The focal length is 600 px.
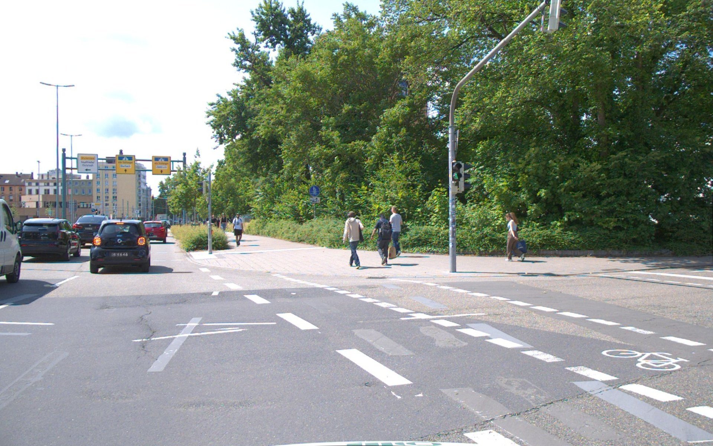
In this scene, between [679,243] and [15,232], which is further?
[679,243]

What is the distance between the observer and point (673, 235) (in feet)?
75.3

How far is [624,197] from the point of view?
22.5 m

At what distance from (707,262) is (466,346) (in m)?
16.6

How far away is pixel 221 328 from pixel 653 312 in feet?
22.3

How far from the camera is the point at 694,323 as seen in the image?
8.71 metres

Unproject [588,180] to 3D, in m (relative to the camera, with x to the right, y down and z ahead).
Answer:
(8.65, -1.42, 22.89)

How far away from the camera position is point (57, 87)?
50521 millimetres

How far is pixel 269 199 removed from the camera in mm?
48469

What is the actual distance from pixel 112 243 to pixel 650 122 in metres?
19.9

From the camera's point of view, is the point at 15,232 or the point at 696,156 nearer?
the point at 15,232

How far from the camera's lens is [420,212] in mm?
25392

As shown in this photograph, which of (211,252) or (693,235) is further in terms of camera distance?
(211,252)

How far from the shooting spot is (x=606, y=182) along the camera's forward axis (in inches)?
887

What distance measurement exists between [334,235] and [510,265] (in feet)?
34.0

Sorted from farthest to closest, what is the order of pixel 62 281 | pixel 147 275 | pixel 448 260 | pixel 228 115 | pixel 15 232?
pixel 228 115 > pixel 448 260 > pixel 147 275 > pixel 62 281 > pixel 15 232

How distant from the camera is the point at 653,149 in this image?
79.8 feet

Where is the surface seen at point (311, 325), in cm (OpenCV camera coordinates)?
(-71, 142, 843)

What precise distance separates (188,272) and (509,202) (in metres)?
12.6

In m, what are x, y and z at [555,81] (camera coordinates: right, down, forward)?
(7.08, -4.79, 21.96)

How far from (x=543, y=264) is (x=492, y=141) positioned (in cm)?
931

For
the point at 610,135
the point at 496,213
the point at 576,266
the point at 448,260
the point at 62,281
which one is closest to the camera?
the point at 62,281

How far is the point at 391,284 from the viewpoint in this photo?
13747 mm
